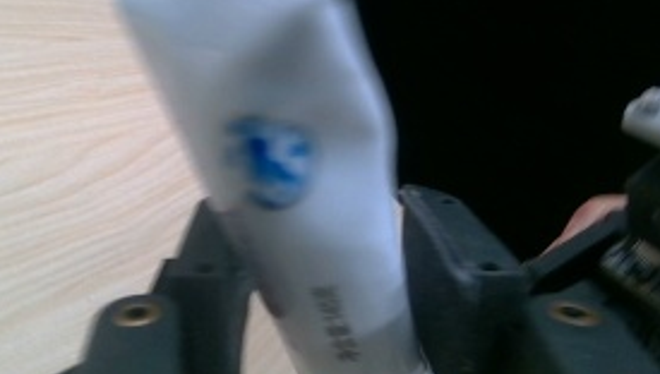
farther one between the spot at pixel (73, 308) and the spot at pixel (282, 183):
The spot at pixel (73, 308).
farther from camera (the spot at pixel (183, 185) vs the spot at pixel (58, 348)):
The spot at pixel (183, 185).
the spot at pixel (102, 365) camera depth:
6.0 cm.
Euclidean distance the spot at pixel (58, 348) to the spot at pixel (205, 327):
16.3 cm.
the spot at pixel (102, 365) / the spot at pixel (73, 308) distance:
18.5 cm.
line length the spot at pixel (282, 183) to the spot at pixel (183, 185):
26.6 cm.
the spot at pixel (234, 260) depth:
8.5 cm.
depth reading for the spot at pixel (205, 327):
7.8 cm.
